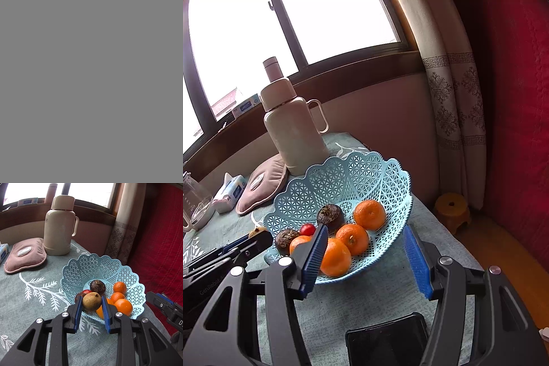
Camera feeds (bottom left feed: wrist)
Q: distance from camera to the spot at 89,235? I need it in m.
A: 0.696 m
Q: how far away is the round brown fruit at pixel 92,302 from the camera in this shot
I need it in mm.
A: 109 mm
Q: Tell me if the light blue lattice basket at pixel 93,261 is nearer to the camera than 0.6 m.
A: yes
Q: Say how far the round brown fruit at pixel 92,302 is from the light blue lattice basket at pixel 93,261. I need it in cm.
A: 18.2 cm
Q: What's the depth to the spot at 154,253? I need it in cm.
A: 71.7 cm
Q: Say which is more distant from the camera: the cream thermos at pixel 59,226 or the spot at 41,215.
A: the spot at 41,215
